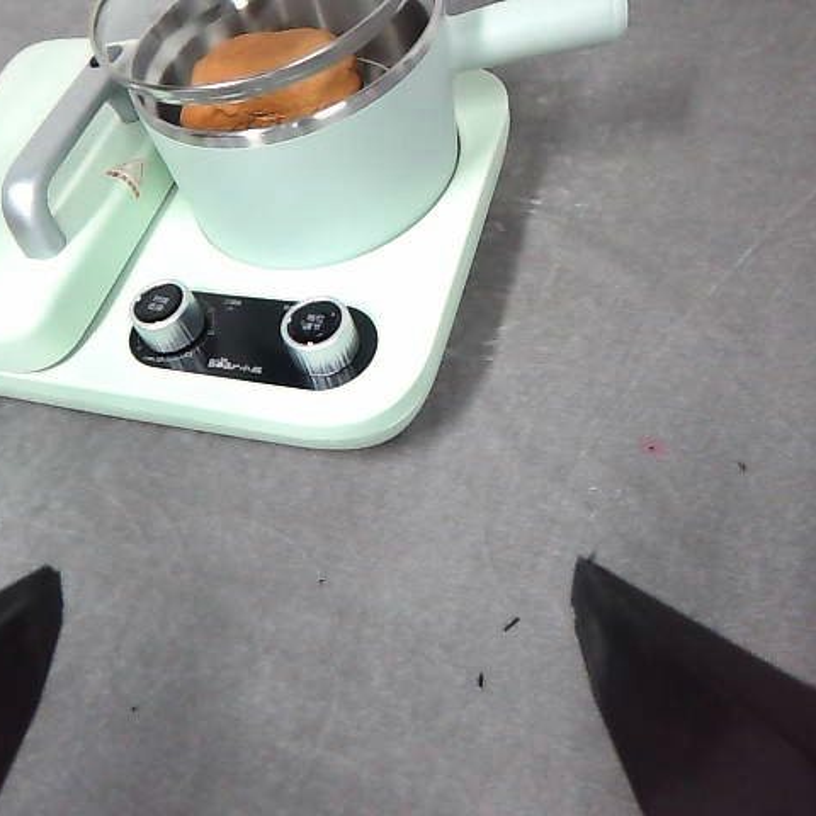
- How far in the gripper's pointing direction does the steamer near column 320, row 170 lie beyond the fingertips?
- Looking down the gripper's axis, the fingertips are behind the steamer near column 320, row 170 by 25.7 cm.
- What vertical jog, in the gripper's own frame, puts the fingertips in line with the orange-tan potato near column 266, row 55?
- On the wrist cam picture, the orange-tan potato near column 266, row 55 is away from where the fingers aim, vertically, by 9.5 cm up.
- In which direction and by how much should the end effector translate sideways to align with the orange-tan potato near column 266, row 55?
- For the fingers to line up with the orange-tan potato near column 266, row 55, the hand should shift 2.4 cm to the left.
